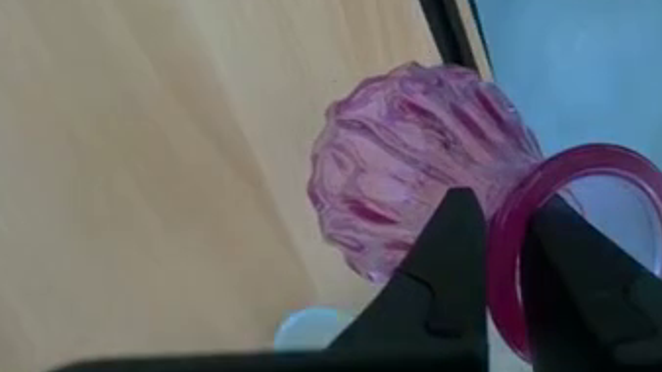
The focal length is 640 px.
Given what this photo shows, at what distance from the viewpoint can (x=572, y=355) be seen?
0.07 meters

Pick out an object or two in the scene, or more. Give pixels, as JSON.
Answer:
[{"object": "ribbed pink glass vase", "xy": [404, 169]}]

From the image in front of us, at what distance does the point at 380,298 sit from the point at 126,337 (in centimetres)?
18.6

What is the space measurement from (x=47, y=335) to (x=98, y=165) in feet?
0.19

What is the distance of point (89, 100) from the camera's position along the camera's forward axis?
0.23 meters

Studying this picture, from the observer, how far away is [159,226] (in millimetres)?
236

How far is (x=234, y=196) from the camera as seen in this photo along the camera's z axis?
0.24 meters

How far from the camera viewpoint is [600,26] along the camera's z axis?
50.04 inches

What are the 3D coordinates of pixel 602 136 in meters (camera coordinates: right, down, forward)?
(0.584, -0.105, 1.304)

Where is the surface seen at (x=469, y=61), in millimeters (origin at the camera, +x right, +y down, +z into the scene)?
(63, -56, 281)

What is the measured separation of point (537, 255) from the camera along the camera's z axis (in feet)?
0.27

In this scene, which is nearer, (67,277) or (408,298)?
(408,298)

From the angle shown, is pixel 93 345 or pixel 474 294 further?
pixel 93 345

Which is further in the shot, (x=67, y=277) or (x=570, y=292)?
(x=67, y=277)

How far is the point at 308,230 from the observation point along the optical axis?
251 millimetres

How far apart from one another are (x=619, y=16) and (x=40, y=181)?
1.33 meters

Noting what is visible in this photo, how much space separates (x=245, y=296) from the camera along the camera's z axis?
0.25m

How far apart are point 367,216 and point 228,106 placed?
0.12 meters
